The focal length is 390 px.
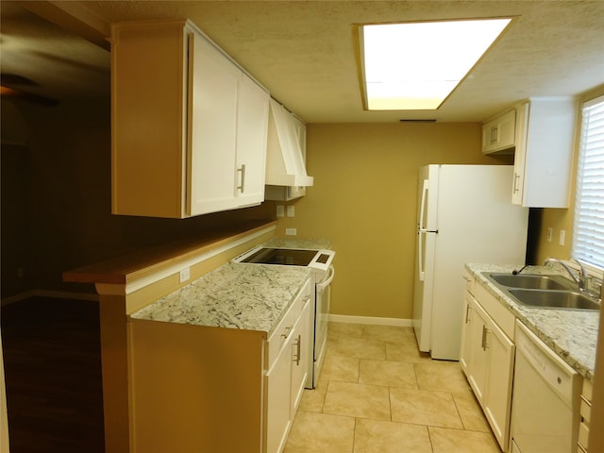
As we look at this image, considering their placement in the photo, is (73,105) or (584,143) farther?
(73,105)

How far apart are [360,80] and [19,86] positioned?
9.87 ft

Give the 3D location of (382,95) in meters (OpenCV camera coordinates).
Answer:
(0.63, -1.03, 3.08)

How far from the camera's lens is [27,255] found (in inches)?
193

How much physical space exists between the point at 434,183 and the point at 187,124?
7.62 feet

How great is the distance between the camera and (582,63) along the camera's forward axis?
2.11 meters

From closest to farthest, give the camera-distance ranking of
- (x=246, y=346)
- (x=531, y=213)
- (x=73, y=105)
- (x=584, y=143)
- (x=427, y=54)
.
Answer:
(x=246, y=346) < (x=427, y=54) < (x=584, y=143) < (x=531, y=213) < (x=73, y=105)

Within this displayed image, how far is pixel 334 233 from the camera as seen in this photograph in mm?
4363

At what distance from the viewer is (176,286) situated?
222 centimetres

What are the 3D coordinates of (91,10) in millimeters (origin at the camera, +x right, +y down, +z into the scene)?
(-851, -870, 1583)

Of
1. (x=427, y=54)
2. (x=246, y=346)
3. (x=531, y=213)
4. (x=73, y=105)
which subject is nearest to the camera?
(x=246, y=346)

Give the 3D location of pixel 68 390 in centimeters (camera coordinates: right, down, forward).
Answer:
(-171, 120, 287)

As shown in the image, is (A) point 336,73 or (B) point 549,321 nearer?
(B) point 549,321

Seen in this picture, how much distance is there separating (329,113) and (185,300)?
7.64ft

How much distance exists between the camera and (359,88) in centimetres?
268

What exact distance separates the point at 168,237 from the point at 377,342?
8.63 feet

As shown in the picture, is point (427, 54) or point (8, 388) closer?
point (427, 54)

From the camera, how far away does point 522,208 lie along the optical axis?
10.8ft

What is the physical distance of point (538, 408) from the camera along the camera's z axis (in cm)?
184

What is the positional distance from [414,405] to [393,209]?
2.06 m

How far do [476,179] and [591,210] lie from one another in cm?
87

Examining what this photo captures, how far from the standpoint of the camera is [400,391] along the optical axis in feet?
9.91

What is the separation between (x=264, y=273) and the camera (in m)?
2.70
